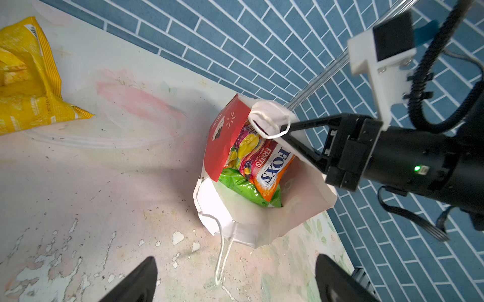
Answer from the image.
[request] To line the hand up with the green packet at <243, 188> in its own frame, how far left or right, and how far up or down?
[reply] To line the gripper up with the green packet at <243, 188> in its own frame, it should move 1.7 cm to the right and 7.8 cm down.
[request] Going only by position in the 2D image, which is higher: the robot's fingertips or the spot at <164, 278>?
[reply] In the 2D image, the robot's fingertips appear higher than the spot at <164, 278>.
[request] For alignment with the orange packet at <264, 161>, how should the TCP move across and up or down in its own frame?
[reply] Go 4.8 cm to the right and 2.8 cm down.
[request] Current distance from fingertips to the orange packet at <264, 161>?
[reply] The gap is 18.7 cm.
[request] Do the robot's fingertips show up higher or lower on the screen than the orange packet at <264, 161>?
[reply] In the image, the robot's fingertips appear lower than the orange packet at <264, 161>.
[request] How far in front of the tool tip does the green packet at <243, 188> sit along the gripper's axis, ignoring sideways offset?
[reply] 18.4 cm along the approach axis.
